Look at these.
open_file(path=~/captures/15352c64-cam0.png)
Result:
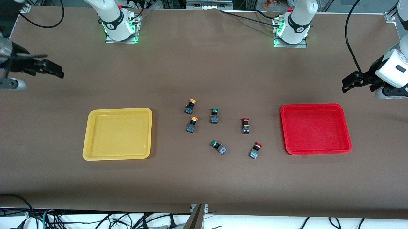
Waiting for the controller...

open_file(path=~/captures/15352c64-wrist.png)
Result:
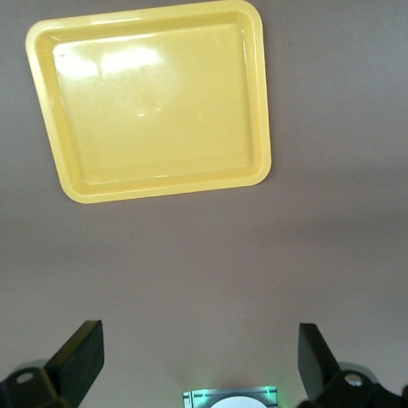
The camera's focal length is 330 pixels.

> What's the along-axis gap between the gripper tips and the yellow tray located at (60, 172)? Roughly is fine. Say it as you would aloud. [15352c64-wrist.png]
thirty-seven centimetres
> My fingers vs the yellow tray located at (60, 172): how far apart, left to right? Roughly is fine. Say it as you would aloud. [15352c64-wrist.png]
twenty-four centimetres to the left
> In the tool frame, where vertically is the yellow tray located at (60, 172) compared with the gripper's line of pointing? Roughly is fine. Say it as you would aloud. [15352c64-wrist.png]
seven centimetres up
